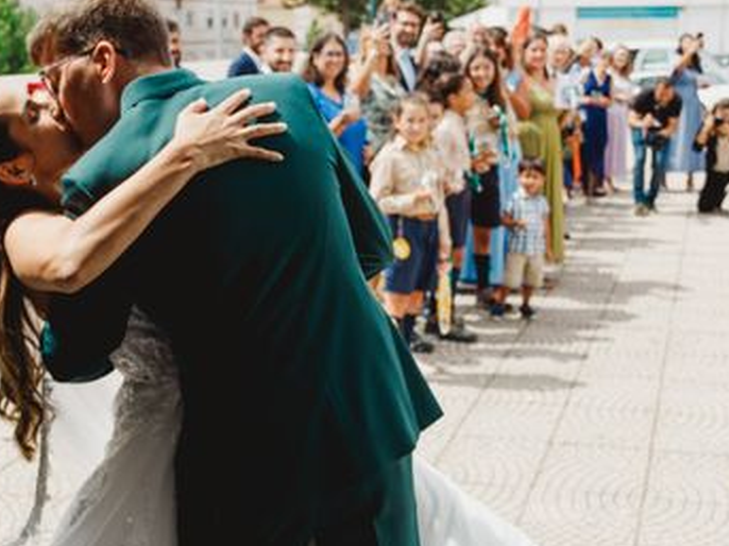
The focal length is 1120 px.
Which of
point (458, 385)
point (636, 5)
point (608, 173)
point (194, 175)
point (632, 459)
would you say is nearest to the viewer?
point (194, 175)

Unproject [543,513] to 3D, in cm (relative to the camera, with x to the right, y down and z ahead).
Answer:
(72, 96, 459)

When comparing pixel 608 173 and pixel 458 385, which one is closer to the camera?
pixel 458 385

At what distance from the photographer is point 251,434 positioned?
196 cm

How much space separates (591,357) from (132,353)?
5.24 meters

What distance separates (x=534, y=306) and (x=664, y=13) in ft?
137

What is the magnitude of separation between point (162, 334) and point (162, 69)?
1.68 feet

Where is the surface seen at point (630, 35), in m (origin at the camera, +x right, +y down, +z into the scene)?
(11.29, -10.12, 47.49)

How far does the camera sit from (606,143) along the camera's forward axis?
1417cm

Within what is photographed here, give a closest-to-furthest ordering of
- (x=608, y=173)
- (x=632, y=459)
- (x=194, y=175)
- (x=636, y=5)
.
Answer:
(x=194, y=175) → (x=632, y=459) → (x=608, y=173) → (x=636, y=5)

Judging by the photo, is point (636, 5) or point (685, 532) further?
point (636, 5)

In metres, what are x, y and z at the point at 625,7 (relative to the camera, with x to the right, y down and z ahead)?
(11.05, -11.24, 47.18)

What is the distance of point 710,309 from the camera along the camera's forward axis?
8325 mm

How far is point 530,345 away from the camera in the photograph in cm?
734

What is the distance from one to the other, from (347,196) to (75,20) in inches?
23.9

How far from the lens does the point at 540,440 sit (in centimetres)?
547

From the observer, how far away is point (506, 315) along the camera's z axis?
816cm

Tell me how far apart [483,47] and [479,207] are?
118 centimetres

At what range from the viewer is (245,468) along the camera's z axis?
6.50 ft

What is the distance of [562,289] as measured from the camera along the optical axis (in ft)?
29.7

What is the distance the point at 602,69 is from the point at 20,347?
12274 millimetres

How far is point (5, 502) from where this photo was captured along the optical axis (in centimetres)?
471

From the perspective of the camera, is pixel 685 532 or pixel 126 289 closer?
pixel 126 289
